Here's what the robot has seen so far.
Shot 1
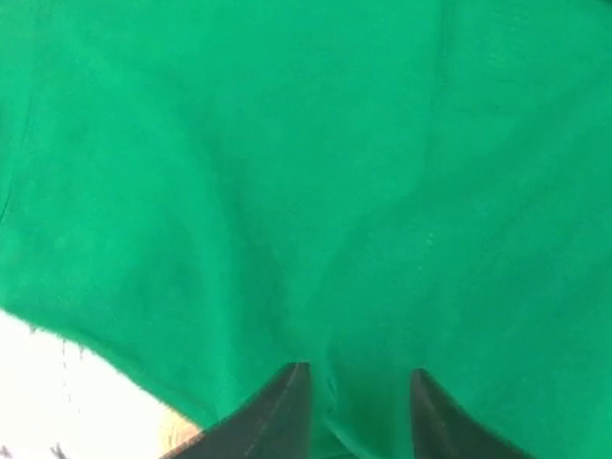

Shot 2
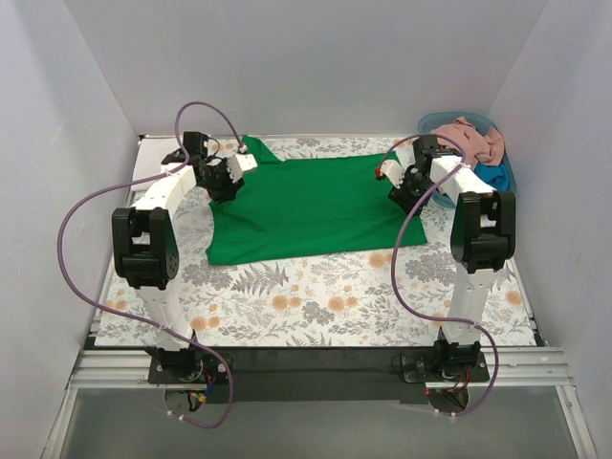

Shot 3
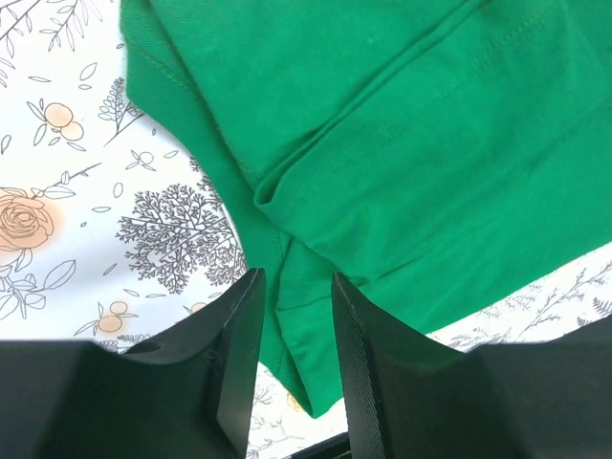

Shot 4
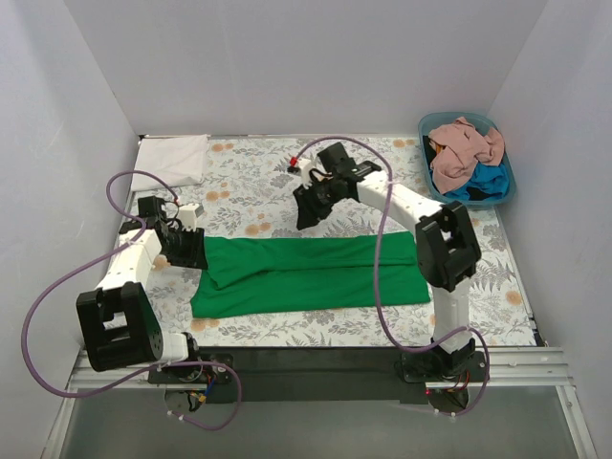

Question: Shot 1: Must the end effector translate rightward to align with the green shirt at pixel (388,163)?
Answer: Yes.

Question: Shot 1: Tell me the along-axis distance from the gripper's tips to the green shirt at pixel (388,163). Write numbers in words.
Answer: Nine centimetres.

